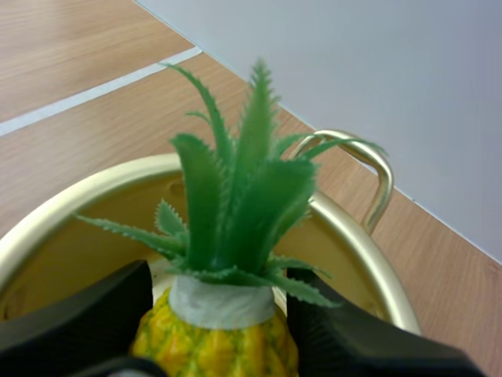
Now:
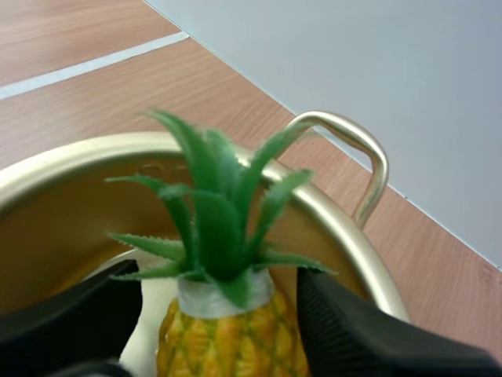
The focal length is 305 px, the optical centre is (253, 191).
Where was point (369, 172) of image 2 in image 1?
[377, 180]
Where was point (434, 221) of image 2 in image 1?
[441, 222]
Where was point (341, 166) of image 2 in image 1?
[351, 171]
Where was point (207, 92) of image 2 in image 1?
[222, 105]
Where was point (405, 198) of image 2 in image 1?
[413, 200]
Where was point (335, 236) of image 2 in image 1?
[346, 243]
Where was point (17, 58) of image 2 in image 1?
[49, 81]
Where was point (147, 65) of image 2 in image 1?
[165, 81]
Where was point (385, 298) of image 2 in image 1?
[392, 297]
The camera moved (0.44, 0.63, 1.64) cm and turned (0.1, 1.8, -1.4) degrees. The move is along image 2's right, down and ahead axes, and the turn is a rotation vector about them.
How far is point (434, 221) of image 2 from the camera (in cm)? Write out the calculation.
Match in image 1: (441, 222)
Lens distortion: small
With the camera's turn undone = (441, 222) rotated by (-0.1, -1.8, 1.4) degrees = (427, 226)
Parallax in x = 427 − 434 = -7 px, too small to triangulate
Estimated depth ≈ 24.0 cm
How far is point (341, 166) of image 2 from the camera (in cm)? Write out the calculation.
Match in image 1: (351, 171)
Lens distortion: small
With the camera's turn undone = (351, 171) rotated by (-0.1, -1.8, 1.4) degrees = (341, 174)
Parallax in y = 174 − 166 = 8 px, too small to triangulate
Estimated depth ≈ 25.2 cm
